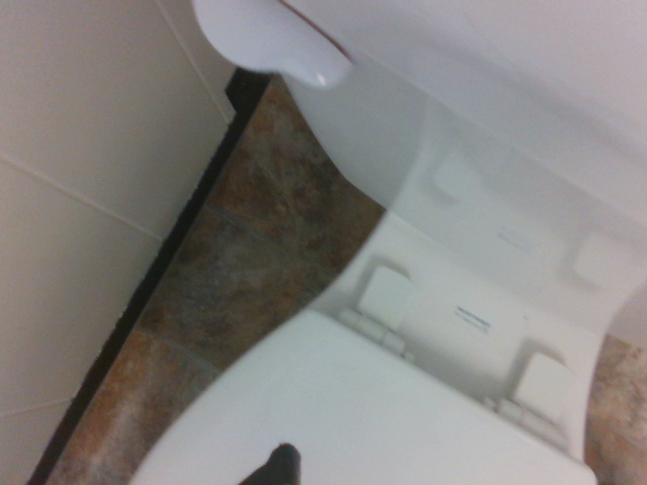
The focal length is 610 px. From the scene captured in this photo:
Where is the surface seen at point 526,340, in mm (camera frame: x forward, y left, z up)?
(515, -168, -86)

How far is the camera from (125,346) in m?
0.865

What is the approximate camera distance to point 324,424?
466mm

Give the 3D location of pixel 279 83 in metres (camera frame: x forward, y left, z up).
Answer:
(0.867, 0.064, 0.217)

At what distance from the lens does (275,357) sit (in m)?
0.486

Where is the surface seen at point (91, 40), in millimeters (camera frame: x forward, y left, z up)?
(464, 175, 147)

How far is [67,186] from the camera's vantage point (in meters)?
0.525

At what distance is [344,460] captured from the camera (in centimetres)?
46.0

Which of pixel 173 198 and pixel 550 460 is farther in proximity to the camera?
pixel 173 198

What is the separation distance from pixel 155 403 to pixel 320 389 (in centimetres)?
48.5

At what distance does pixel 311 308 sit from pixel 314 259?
0.388 meters

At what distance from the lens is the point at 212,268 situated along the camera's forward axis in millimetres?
885

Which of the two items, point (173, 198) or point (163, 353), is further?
point (163, 353)

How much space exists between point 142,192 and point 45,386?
0.241 m

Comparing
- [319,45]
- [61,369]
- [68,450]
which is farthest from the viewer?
[68,450]

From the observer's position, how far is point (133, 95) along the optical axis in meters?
0.553

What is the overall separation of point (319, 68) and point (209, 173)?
1.934 feet

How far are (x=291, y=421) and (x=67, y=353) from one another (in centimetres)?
34.4

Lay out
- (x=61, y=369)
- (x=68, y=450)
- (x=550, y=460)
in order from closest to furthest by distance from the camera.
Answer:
(x=550, y=460) < (x=61, y=369) < (x=68, y=450)

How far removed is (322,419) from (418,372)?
81 millimetres

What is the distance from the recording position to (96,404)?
0.864 metres

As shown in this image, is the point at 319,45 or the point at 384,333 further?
the point at 384,333

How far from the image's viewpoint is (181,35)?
0.579 meters
